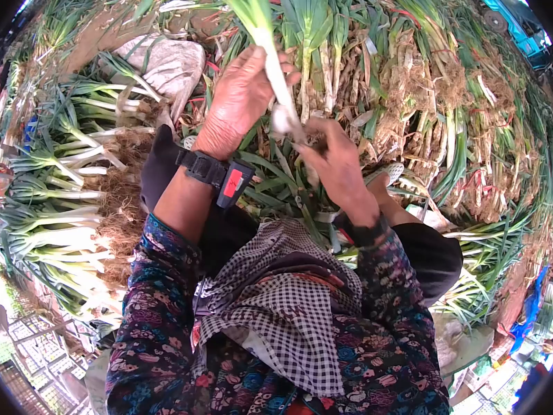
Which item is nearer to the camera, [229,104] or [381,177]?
[229,104]

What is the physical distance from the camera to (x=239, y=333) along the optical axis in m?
0.20

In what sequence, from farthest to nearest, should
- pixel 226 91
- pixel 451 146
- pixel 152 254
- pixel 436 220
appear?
pixel 436 220 → pixel 451 146 → pixel 152 254 → pixel 226 91

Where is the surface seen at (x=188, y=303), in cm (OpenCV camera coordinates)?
(-13.1, 14.4, 27.5)

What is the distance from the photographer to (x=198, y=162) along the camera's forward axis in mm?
255

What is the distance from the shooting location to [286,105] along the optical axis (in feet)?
0.95

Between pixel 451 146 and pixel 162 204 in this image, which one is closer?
pixel 162 204

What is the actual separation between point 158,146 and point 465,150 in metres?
1.08

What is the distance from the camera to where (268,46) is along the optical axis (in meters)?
0.21

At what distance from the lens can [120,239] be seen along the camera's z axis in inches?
18.00

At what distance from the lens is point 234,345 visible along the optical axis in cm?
20.5

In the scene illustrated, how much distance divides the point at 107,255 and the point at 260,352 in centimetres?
53.5

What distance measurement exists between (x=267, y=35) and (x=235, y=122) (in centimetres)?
12.2

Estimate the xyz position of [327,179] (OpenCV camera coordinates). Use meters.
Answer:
(0.071, -0.040, 0.290)

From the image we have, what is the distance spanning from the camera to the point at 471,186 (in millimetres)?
680

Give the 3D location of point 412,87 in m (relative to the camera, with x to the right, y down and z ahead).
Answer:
(0.407, -0.353, 0.459)

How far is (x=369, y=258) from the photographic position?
30.4cm

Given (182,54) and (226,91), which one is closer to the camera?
(226,91)

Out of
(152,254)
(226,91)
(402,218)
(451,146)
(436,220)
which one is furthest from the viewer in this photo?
(436,220)

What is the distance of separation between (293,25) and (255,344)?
2.870 ft

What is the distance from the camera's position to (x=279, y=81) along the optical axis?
262mm

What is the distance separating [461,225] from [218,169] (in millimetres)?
1171

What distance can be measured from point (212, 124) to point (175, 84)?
0.68m
